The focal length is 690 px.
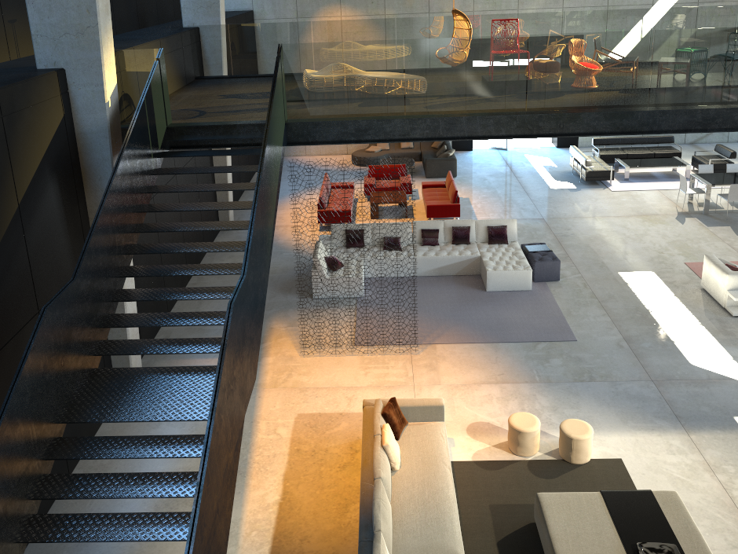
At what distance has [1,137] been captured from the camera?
23.2ft

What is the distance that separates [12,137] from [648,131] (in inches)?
328

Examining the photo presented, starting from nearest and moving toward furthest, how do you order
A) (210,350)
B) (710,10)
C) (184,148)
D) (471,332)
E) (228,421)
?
(228,421) < (210,350) < (184,148) < (471,332) < (710,10)

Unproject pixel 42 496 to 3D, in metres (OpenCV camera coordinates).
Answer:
(-2.85, 1.89, 6.33)

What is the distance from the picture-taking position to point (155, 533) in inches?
241

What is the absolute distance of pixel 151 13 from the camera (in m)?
15.3

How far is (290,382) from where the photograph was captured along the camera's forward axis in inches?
422

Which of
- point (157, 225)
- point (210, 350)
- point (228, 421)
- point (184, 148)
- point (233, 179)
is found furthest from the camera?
point (233, 179)

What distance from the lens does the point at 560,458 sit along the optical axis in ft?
29.5

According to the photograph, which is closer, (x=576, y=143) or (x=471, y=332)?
(x=471, y=332)

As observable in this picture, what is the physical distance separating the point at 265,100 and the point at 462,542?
7561mm

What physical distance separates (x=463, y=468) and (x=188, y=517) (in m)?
3.77

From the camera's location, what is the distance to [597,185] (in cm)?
1894

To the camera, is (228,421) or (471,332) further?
(471,332)

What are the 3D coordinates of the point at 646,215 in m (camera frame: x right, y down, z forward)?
(6.68, -1.48, 16.63)

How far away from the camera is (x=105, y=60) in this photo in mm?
8461

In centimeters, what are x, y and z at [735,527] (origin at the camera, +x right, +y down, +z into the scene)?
(393, 265, 793)

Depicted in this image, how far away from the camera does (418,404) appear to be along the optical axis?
9075 mm

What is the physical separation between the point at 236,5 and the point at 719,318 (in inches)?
644

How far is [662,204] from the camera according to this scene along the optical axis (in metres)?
17.3

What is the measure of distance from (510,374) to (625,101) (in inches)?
200

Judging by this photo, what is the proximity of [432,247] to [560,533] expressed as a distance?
7.47 meters

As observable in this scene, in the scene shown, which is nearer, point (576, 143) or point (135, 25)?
point (135, 25)
